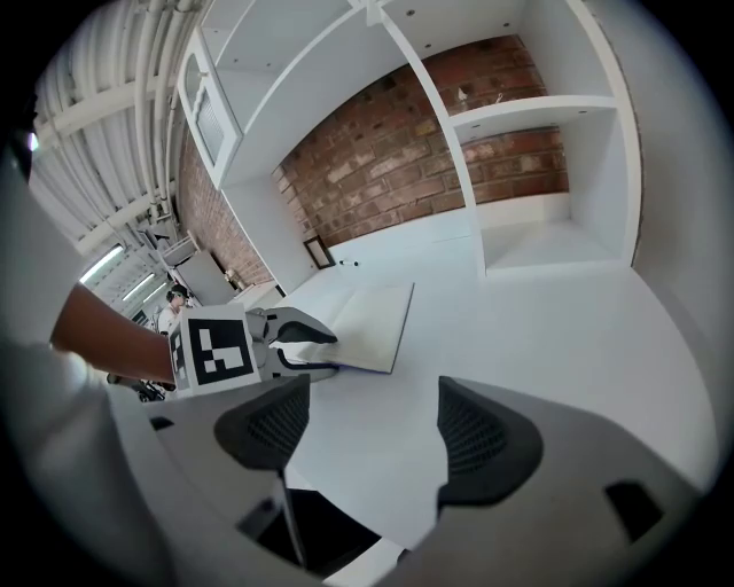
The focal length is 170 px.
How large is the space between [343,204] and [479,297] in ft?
2.055

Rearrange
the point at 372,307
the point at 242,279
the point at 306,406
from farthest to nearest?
the point at 242,279 → the point at 372,307 → the point at 306,406

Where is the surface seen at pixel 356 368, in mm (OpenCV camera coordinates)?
(-21, 107, 238)

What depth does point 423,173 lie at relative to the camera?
46.3 centimetres

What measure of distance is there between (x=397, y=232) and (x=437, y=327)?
404 mm

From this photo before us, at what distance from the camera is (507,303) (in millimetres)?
213

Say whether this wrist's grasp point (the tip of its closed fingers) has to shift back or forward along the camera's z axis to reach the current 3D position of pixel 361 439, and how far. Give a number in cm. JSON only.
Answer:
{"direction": "forward", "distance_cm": 4.7}

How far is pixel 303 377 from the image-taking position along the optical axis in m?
0.088

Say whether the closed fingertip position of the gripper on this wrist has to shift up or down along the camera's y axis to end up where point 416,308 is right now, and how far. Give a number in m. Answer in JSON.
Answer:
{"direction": "up", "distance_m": 0.028}

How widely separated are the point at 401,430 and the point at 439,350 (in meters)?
0.106

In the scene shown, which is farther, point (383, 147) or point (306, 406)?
point (383, 147)

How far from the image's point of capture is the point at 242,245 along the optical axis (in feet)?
4.386

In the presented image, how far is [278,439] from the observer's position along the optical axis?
0.179 ft

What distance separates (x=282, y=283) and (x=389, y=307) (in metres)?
0.554

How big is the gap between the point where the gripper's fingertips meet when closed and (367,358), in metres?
0.140

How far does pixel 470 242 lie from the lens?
0.413 meters

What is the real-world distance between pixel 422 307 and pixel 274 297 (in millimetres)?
1209

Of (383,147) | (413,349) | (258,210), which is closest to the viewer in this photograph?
(413,349)

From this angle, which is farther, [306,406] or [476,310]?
[476,310]

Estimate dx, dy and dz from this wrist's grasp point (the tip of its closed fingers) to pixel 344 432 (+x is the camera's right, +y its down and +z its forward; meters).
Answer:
(-0.023, 0.105, 0.059)

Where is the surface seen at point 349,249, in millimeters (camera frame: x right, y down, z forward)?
(-88, -184, 692)

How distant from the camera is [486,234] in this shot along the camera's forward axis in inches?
14.76

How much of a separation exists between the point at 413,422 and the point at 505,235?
1.385ft

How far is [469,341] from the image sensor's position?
199 mm

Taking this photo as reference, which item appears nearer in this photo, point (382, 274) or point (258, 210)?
point (382, 274)

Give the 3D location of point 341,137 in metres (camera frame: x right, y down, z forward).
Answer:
(-0.104, -0.554, 0.482)

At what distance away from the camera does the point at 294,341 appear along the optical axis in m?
0.264
